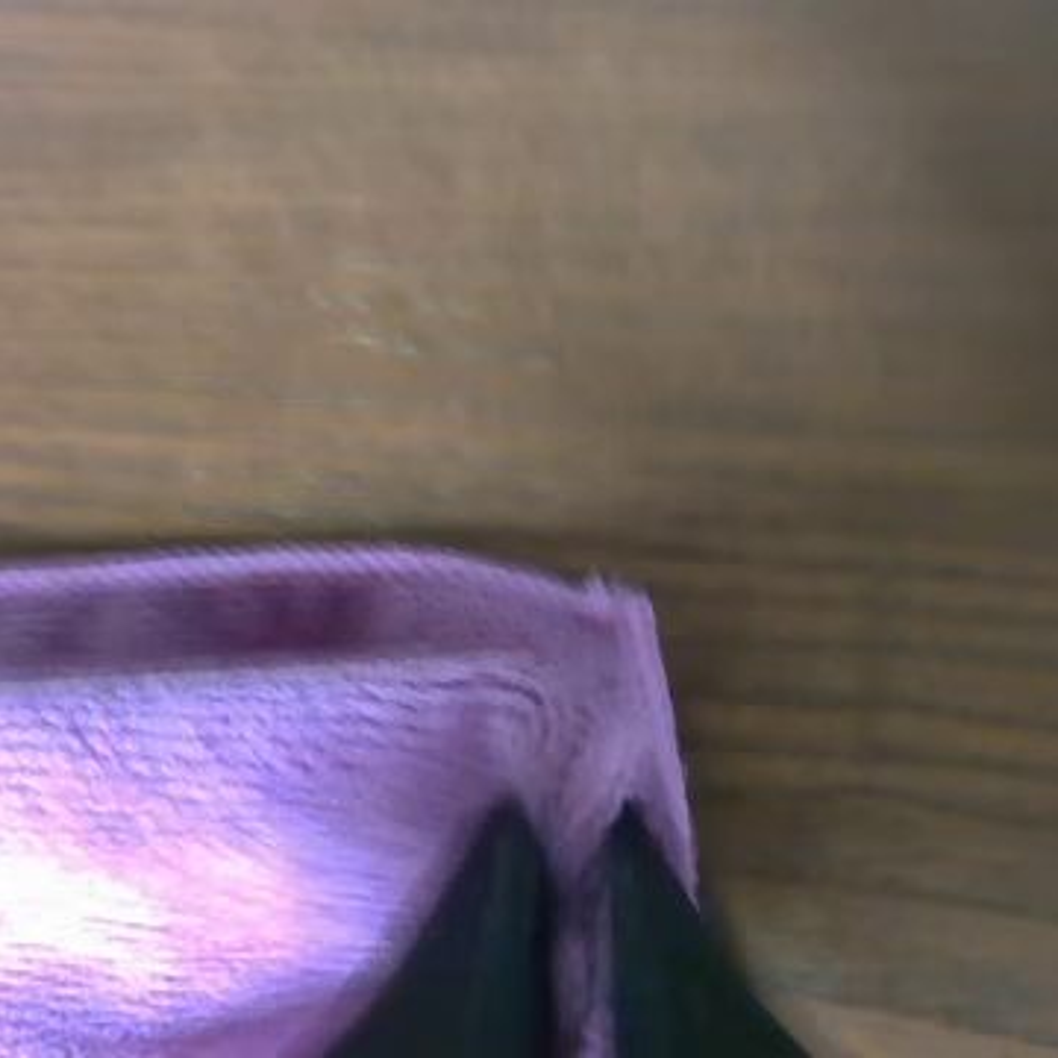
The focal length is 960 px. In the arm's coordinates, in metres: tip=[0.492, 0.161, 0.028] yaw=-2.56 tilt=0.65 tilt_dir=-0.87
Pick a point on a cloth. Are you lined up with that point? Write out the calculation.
Cloth: pixel (51, 806)
Going straight down, the gripper lands at: (569, 843)
Offset right in the picture ≈ -0.072 m
Offset up in the picture ≈ 0.004 m
Picture right, in the arm's axes = (cos(yaw), sin(yaw)) = (cos(-2.56), sin(-2.56)) = (-0.836, -0.549)
Picture up, in the arm's axes = (-sin(yaw), cos(yaw)) = (0.549, -0.836)
Move = offset right × picture right + offset up × picture up = -0.072 × (-0.836, -0.549) + 0.004 × (0.549, -0.836) = (0.062, 0.036) m
Target = tip + move = (0.492, 0.161) + (0.062, 0.036) = (0.554, 0.197) m
Distance to move = √(0.062² + 0.036²) = 0.072 m
Lined up (within 0.02 m)? 0.072 ≥ 0.02, so no
